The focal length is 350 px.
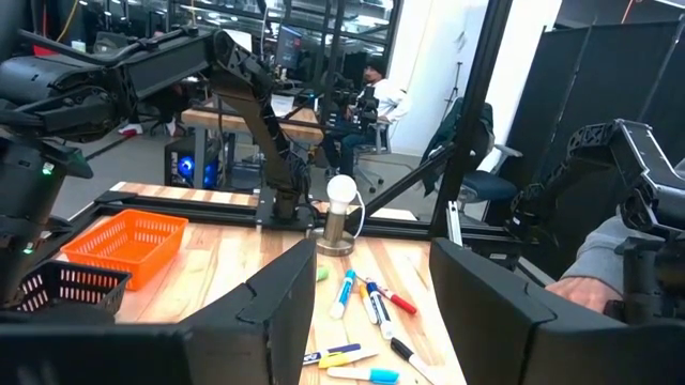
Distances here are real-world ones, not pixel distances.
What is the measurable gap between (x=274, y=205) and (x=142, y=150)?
362.9 cm

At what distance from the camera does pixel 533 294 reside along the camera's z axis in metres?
0.069

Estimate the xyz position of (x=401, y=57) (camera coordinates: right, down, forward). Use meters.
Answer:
(0.716, -1.738, 4.335)

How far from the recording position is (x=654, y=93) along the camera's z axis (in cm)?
185.7

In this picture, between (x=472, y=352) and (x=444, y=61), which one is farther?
(x=444, y=61)

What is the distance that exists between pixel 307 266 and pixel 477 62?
0.720m

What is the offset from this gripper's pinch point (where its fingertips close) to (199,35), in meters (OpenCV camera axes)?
(-0.170, -0.195, 0.269)

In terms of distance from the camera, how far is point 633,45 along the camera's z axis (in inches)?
77.52

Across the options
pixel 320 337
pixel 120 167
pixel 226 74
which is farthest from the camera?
pixel 120 167

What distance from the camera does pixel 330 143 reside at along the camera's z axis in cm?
306.7

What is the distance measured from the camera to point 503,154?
2.822m

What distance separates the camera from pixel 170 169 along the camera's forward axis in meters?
2.477

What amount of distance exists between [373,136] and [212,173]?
1.375 metres

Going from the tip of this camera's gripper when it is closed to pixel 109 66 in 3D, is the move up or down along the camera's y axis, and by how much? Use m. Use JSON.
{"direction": "up", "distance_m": 0.128}

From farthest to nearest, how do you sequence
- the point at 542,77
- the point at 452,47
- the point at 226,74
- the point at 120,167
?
the point at 452,47, the point at 120,167, the point at 542,77, the point at 226,74

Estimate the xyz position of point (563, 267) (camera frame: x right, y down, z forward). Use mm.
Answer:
(1440, 476, 2264)

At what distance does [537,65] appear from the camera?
269.5 cm

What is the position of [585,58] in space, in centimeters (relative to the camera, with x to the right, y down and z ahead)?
(158.8, -90.6, 225.7)

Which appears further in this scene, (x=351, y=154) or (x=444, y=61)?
(x=444, y=61)

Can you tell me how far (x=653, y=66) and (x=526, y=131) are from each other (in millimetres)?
926

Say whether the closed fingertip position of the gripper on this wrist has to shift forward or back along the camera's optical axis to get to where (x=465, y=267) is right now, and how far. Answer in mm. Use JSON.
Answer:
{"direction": "back", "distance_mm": 26}

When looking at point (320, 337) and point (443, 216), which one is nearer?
point (320, 337)

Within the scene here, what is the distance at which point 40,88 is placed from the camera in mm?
248

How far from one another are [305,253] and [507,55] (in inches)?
141.90

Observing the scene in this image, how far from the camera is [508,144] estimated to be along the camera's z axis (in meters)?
2.916

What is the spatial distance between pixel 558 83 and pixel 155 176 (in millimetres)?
3357

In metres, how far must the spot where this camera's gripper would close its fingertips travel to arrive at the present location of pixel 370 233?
0.690
